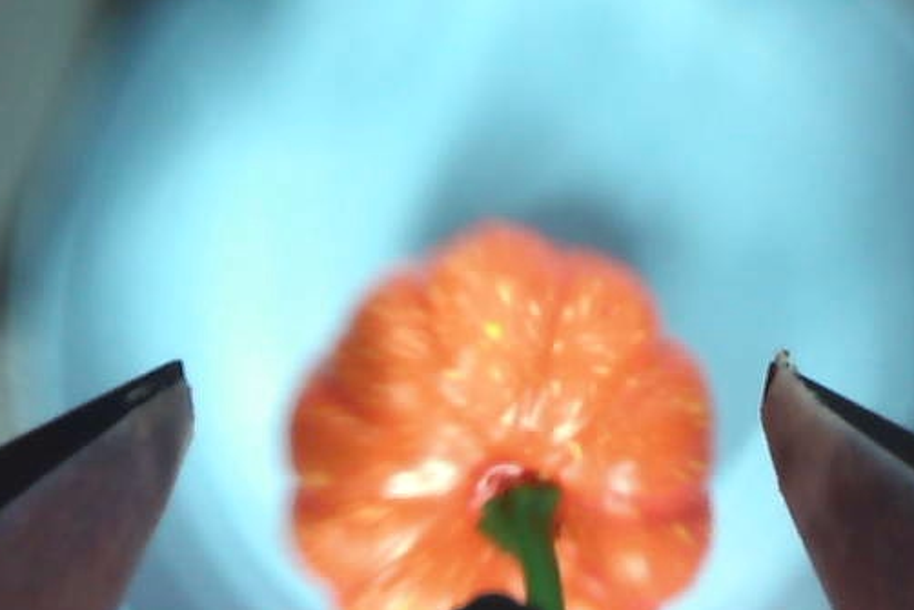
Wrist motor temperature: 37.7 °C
Operator: Is the point at [612, 117] still farther away than 0.05 metres along the line the tool tip is pointing? Yes or no?
Robot: Yes
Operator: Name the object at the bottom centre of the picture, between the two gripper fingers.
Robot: It is a small orange pumpkin with a green stem, possibly a decorative one.
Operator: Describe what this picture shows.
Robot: An orange, ribbed object with a green stem sits between two dark gripper fingers against a blurry light blue background.
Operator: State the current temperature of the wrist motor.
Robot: The wrist motor is at 37.7 °C.
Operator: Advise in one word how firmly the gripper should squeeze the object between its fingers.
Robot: Gently
Operator: The gripper should point straight at the point at [612, 117]. How far must it move in each in-plane direction? Round it.
Robot: 0.03 metres to the right / 0.03 metres up
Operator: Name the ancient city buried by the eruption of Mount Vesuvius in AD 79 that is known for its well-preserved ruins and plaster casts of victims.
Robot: Pompeii
